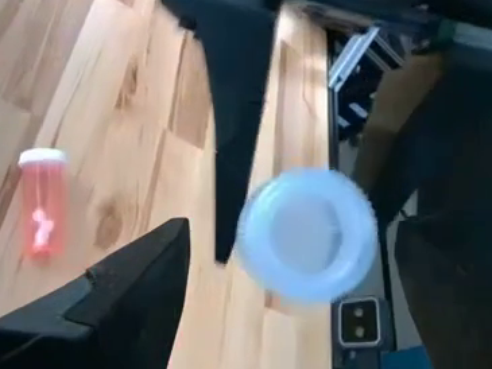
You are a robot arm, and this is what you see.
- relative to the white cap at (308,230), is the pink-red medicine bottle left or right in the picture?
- left
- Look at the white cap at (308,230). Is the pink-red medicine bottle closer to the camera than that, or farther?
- farther
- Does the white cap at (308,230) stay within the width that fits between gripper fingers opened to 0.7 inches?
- nope
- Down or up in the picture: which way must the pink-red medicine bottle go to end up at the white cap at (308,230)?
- down
